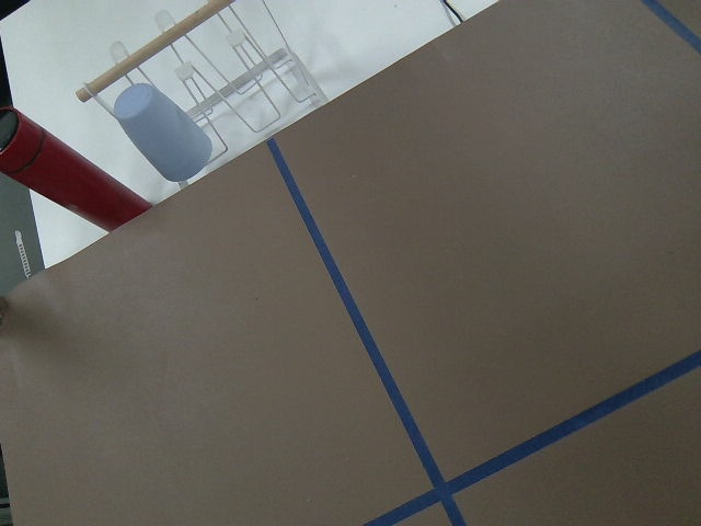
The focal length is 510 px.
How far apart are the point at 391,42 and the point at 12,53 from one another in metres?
0.72

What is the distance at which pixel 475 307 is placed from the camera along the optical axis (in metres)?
0.46

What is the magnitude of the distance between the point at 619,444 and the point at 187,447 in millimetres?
377

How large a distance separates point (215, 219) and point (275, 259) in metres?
0.09

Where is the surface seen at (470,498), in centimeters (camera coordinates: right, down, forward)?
(9.5, 18.6, 40.7)

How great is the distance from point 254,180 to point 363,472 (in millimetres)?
325

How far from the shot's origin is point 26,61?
0.91 metres

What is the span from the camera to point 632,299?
0.42m

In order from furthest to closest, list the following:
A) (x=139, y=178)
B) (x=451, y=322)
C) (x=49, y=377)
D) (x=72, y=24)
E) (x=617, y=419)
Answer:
(x=72, y=24) → (x=139, y=178) → (x=49, y=377) → (x=451, y=322) → (x=617, y=419)

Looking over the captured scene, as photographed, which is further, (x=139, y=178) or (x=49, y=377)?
(x=139, y=178)

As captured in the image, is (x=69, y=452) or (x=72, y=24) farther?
(x=72, y=24)

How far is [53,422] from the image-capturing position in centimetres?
53.8

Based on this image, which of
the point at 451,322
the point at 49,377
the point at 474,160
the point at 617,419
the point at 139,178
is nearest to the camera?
the point at 617,419

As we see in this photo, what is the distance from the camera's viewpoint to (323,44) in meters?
0.73

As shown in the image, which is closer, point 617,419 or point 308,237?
point 617,419

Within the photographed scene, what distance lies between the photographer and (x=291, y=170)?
55.8cm

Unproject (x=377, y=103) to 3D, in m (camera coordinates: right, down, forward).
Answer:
(0.029, -0.177, 0.555)

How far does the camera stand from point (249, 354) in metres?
0.50

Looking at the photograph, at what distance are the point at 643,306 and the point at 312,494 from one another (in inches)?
12.60

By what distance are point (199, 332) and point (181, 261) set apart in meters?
0.09

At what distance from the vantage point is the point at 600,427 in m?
0.40

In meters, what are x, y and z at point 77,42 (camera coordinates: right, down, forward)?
(-0.479, -0.391, 0.887)

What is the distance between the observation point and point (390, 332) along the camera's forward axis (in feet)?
1.54
